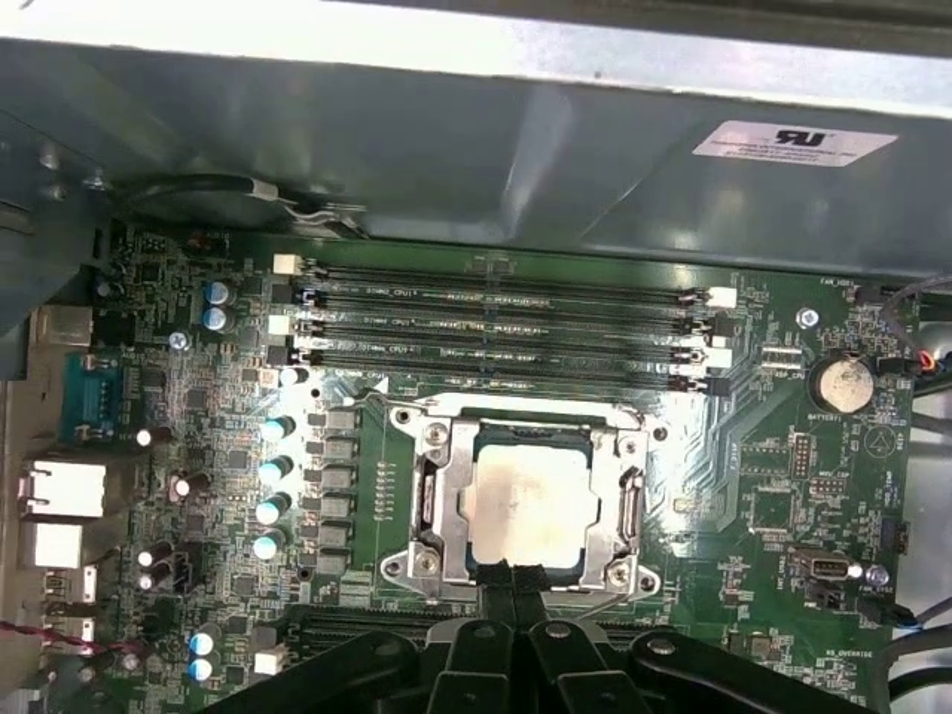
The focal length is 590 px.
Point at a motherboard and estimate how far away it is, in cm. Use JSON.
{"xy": [338, 424], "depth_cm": 21.0}
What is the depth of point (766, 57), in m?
0.066
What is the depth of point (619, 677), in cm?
9.3
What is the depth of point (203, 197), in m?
0.174
